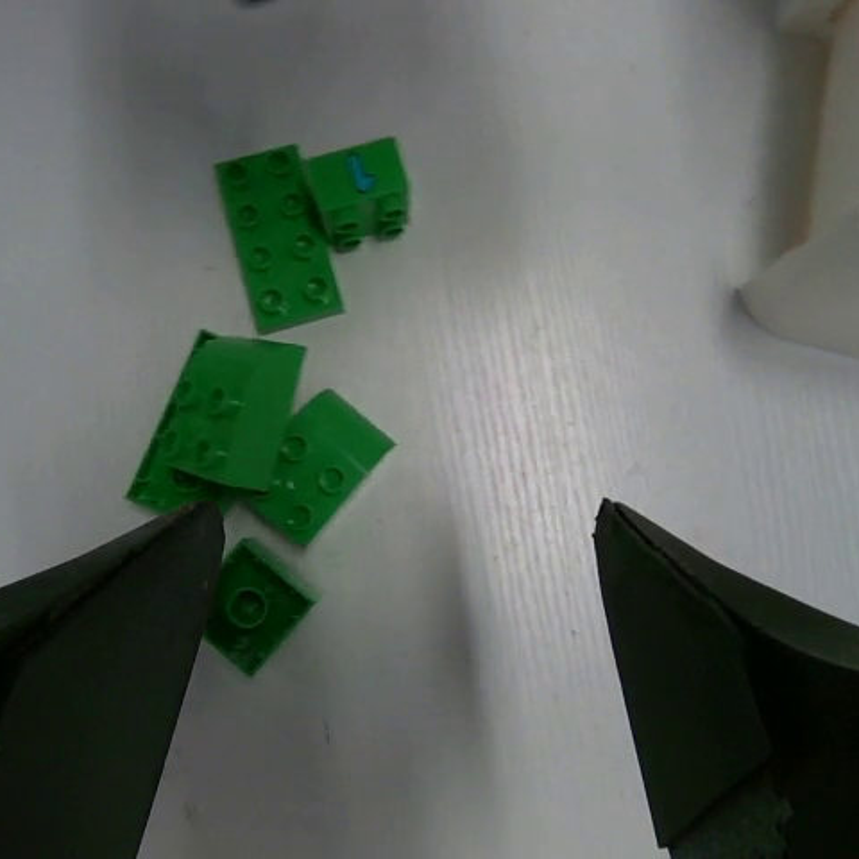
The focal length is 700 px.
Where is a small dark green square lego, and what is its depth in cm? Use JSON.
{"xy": [331, 448], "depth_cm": 23.2}
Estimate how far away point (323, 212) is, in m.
0.228
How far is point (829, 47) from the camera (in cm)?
27.5
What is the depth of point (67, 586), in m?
0.095
